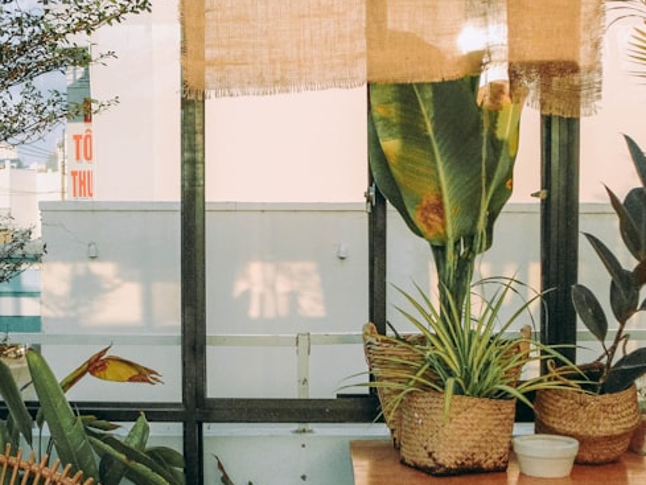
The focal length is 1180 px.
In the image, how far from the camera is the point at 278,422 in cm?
356

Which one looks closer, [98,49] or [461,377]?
[461,377]

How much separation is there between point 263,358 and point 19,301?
747 millimetres

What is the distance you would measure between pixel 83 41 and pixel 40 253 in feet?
2.08

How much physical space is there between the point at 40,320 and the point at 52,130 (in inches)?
22.2

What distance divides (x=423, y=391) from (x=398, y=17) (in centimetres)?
111

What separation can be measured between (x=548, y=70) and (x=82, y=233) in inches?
57.0

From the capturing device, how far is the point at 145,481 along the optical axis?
9.94 ft

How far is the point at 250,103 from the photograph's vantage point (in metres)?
3.51

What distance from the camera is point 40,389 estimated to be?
9.90 feet

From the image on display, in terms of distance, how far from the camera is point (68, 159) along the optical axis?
11.5 feet

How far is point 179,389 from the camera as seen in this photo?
3.56 metres

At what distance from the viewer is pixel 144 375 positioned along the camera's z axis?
3.20 metres

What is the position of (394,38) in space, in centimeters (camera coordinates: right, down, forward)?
(20, -58, 339)

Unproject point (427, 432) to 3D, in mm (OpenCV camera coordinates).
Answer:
(257, 468, 2882)

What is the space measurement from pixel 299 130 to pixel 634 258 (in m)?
1.05

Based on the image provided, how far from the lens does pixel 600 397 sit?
3013 millimetres

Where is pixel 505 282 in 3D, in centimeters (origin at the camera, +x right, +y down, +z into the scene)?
(55, 12, 355)

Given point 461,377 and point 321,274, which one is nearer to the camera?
point 461,377

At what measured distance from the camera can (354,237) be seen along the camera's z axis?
3.56 m

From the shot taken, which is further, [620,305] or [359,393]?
[359,393]
